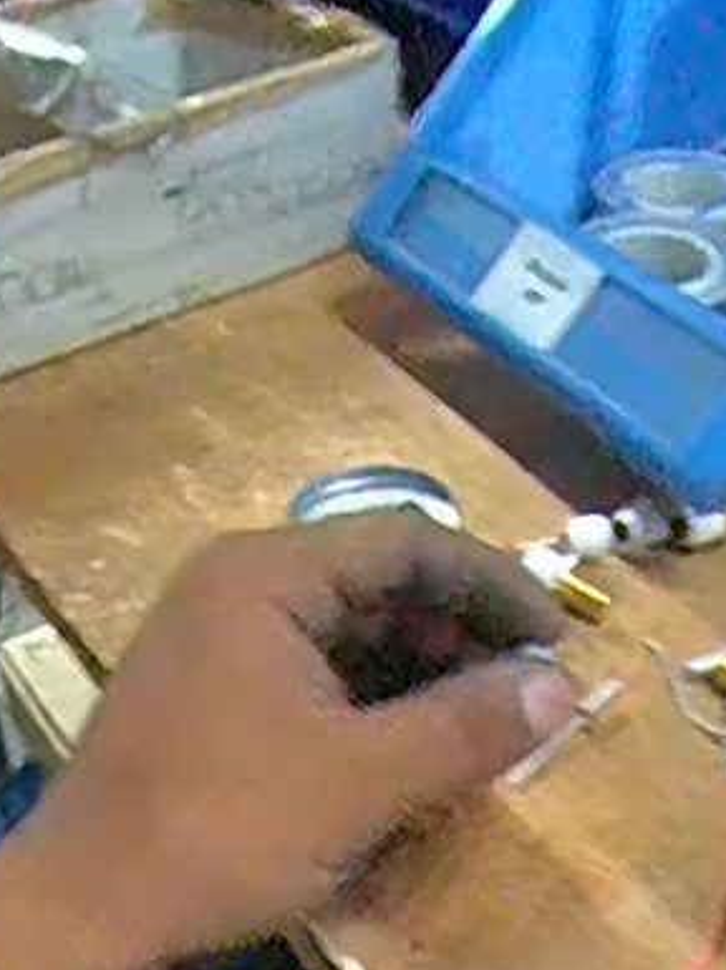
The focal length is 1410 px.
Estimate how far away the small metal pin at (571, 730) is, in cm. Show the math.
Opposite edges: (511, 786), (620, 679)
Physical size: about 3.8 cm
Size in the image = sqrt((620 - 511)^2 + (786 - 679)^2) = 153 px
Depth = focal length * physical size / size in the image = 1410 * 3.8 / 153 = 35.0 cm
